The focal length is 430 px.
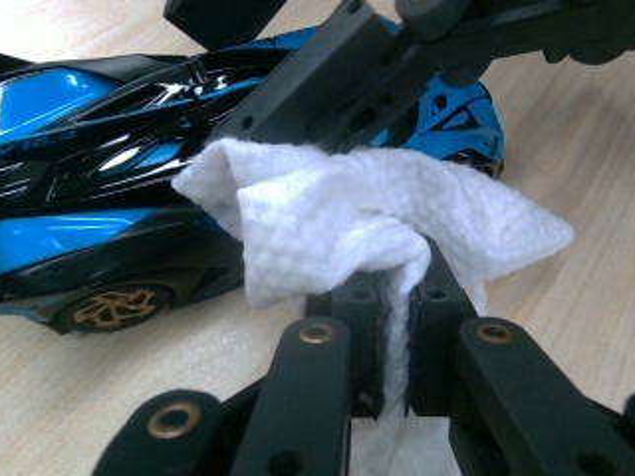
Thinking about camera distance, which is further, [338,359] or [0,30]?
[0,30]

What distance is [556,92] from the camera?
0.163 meters

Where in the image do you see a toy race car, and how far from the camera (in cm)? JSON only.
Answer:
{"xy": [88, 199], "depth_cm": 9.0}

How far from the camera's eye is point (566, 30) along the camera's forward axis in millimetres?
60

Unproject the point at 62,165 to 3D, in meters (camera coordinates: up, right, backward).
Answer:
(0.015, -0.054, -0.093)

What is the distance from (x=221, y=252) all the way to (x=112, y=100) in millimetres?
43

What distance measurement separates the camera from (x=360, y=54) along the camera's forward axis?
0.071 metres

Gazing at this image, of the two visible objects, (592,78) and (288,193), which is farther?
(592,78)

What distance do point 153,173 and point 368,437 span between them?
7.0cm

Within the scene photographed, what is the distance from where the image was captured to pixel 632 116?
0.160 meters

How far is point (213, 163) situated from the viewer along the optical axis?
0.068 m

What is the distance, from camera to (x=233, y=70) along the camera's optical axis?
0.351 ft

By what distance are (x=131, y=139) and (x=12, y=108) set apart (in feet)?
0.091

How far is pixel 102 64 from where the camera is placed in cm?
10.7

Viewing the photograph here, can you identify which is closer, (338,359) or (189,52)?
(338,359)

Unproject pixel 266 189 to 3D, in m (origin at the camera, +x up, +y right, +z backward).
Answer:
(0.007, -0.008, -0.066)

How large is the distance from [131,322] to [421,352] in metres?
0.068

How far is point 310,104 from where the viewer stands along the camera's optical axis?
0.076m

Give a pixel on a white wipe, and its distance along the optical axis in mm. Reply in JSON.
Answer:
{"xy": [366, 223], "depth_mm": 77}
